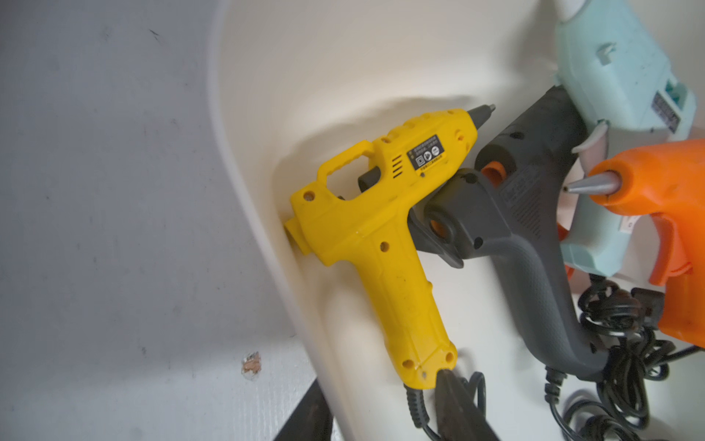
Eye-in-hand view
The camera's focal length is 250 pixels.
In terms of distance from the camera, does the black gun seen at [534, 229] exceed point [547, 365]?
nope
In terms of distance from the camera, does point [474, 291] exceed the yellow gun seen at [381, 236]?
yep
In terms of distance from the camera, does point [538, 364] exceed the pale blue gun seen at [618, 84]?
yep
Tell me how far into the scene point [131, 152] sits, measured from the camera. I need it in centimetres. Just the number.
11
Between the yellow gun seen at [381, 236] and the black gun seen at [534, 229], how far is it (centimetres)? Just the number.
9
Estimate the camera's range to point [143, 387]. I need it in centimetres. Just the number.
11
